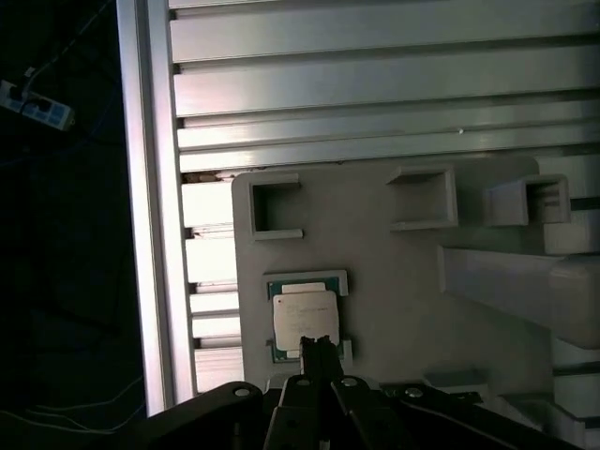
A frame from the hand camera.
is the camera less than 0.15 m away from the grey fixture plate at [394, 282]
no
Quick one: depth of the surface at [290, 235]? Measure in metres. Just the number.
0.223
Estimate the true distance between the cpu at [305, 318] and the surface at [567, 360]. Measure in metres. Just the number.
0.197
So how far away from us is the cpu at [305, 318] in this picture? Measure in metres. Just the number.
0.245
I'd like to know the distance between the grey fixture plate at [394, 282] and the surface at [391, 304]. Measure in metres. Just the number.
0.015
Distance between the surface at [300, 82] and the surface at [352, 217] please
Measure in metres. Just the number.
0.103
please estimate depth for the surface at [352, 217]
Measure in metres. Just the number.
0.260
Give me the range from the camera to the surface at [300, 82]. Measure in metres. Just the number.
0.266
